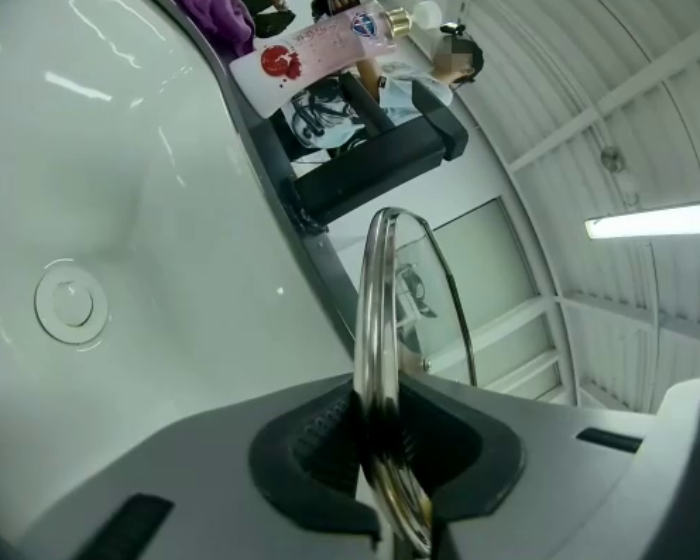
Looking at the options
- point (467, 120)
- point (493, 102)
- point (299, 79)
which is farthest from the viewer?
point (467, 120)

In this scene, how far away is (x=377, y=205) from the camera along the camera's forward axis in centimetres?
259.7

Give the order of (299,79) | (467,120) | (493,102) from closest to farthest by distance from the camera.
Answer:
(299,79) → (493,102) → (467,120)

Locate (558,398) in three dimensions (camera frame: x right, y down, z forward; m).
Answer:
(3.462, 2.131, 2.380)

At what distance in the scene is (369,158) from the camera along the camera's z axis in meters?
0.174

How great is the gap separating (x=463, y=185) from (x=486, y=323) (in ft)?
6.523

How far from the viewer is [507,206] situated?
2342 millimetres

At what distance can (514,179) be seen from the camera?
204.4 cm

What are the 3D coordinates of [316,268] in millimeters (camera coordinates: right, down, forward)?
(-27, -9, 175)

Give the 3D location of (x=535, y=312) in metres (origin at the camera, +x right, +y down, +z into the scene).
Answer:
(2.650, 0.512, 2.390)

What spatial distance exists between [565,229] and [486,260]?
1119mm

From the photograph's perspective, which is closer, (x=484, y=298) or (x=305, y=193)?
(x=305, y=193)

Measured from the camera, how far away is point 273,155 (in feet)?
0.630

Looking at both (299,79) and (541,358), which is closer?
(299,79)

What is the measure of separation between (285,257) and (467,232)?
2.945 meters

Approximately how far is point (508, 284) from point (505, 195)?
4.181ft

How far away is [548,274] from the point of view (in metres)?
2.286

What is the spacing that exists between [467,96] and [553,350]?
13.393 ft

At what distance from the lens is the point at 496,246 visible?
2506 millimetres

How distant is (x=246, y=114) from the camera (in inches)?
6.65

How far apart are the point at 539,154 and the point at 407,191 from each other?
5.326 feet

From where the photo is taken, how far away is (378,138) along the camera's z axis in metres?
0.172

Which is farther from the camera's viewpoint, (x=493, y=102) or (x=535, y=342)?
(x=535, y=342)
